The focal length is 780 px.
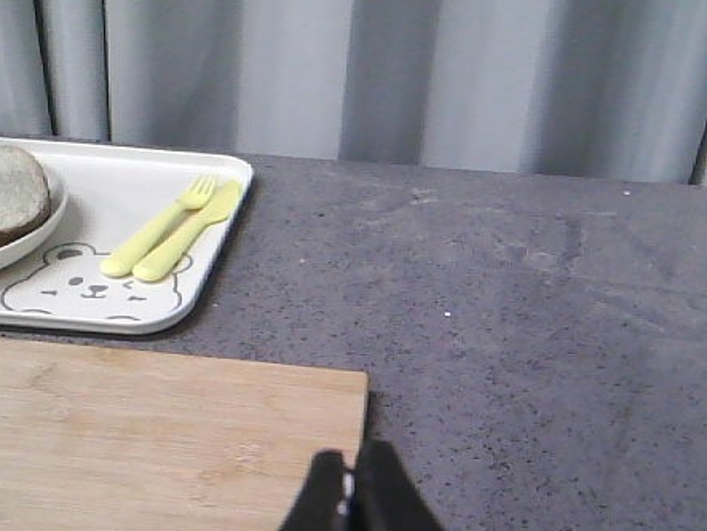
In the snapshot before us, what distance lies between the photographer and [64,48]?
718 mm

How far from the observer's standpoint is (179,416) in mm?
394

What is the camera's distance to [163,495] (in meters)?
0.350

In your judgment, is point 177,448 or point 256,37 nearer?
point 177,448

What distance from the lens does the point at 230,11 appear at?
0.726 m

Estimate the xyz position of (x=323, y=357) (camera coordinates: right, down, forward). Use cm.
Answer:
(-1.8, 5.6, 47.1)

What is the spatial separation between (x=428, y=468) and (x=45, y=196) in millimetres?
324

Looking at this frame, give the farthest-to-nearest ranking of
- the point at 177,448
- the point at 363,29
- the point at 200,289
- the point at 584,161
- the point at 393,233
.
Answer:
the point at 584,161 → the point at 363,29 → the point at 393,233 → the point at 200,289 → the point at 177,448

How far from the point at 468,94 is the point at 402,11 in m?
0.094

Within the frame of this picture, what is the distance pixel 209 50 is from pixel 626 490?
54.5 cm

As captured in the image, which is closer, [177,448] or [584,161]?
[177,448]

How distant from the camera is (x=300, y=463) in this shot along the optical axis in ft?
1.219

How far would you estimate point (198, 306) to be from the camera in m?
0.513

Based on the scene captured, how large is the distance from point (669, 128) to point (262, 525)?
1.796ft

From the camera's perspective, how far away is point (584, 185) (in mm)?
711

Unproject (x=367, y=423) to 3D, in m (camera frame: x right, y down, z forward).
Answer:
(0.008, 0.085, 0.422)

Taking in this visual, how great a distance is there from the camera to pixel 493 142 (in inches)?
29.15

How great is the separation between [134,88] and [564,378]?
19.08 inches

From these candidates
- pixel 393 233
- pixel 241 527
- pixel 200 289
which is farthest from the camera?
pixel 393 233

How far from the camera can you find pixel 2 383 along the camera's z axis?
41.0 centimetres

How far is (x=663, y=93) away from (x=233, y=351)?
1.513ft

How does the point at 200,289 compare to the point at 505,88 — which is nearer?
the point at 200,289

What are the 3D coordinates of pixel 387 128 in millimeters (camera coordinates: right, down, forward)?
(32, -129, 746)
